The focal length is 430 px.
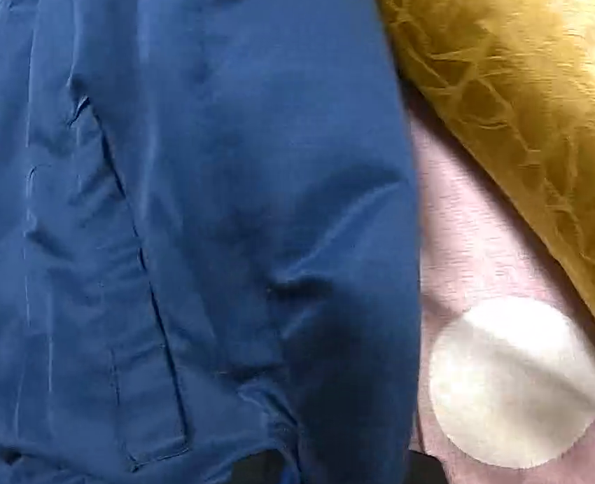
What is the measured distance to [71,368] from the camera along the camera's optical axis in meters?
0.147

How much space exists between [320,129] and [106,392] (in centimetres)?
11.7

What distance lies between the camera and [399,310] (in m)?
0.092

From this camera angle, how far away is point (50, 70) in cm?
16.1

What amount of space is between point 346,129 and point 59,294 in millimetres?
128

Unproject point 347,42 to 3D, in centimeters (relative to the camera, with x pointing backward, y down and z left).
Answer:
(-10.1, -5.1, -1.2)

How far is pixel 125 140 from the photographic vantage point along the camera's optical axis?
0.463ft

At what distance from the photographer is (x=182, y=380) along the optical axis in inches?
5.15

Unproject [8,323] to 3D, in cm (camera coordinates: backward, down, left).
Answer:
(-15.8, 3.0, 13.0)

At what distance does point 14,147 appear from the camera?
16.7 cm

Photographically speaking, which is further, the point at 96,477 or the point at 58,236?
the point at 58,236

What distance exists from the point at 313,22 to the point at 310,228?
0.182 feet

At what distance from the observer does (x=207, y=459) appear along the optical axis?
11.9 cm

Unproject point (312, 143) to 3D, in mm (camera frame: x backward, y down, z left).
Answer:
(-103, -24, -3)

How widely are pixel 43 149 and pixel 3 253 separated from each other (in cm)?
4.9

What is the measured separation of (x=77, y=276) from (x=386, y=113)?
0.417 feet

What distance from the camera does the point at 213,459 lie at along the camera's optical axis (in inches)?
4.67

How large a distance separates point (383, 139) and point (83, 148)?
12.0 cm

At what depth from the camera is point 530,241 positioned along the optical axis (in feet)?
0.360

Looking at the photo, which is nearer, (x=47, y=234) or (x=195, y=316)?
(x=195, y=316)
